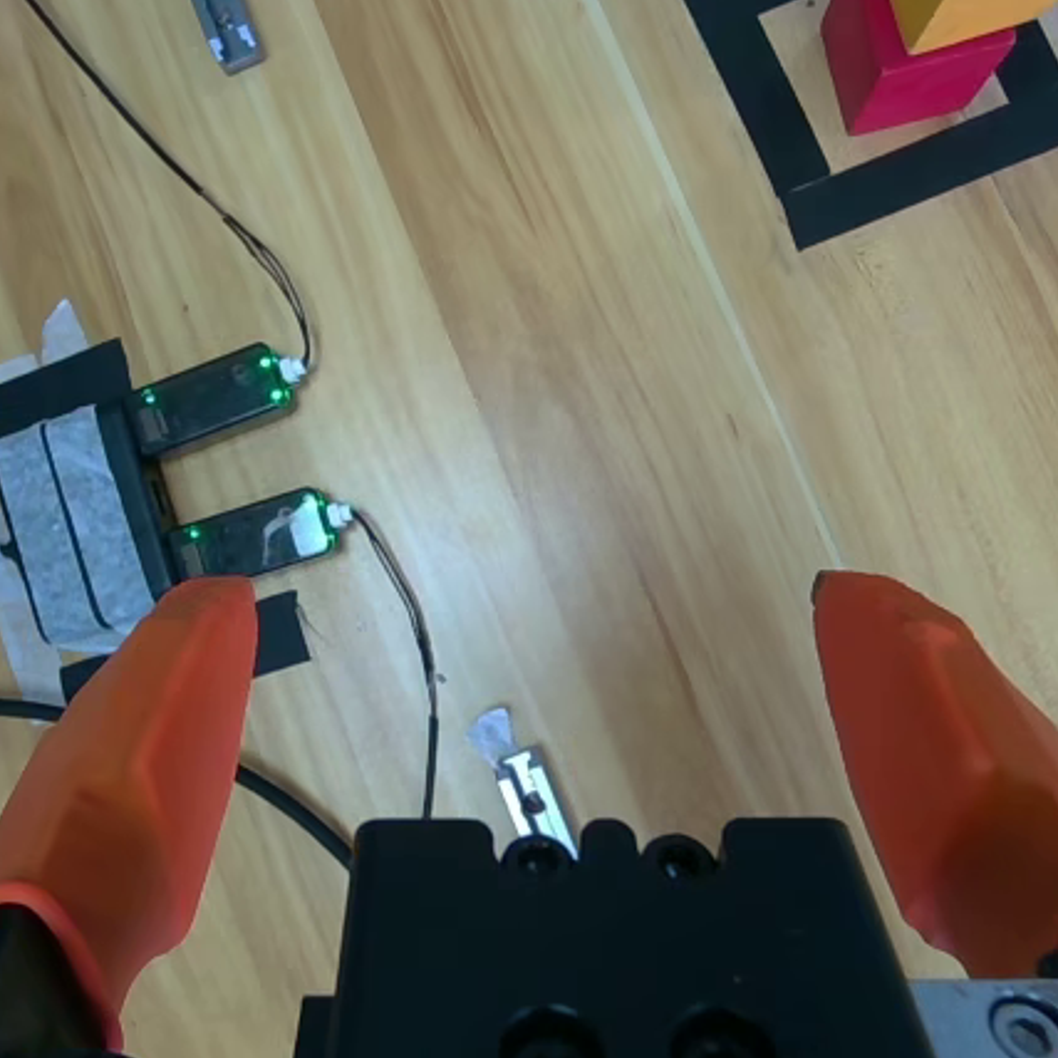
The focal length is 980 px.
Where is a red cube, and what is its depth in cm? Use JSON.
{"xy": [895, 50], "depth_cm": 28.2}
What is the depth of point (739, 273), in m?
0.33
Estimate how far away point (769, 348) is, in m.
0.32
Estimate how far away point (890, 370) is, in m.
0.32
